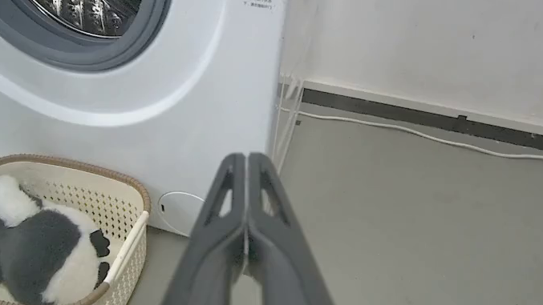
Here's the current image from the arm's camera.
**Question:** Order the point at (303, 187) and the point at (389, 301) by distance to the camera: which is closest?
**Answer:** the point at (389, 301)

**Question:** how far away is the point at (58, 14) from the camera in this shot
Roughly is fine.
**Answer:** roughly 21 inches

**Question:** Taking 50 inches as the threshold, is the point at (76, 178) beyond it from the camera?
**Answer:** no

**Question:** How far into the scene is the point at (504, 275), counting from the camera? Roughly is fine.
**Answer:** roughly 28 inches

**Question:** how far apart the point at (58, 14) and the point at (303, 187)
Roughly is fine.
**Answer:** roughly 22 inches

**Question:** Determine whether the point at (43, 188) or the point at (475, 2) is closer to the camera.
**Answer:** the point at (43, 188)

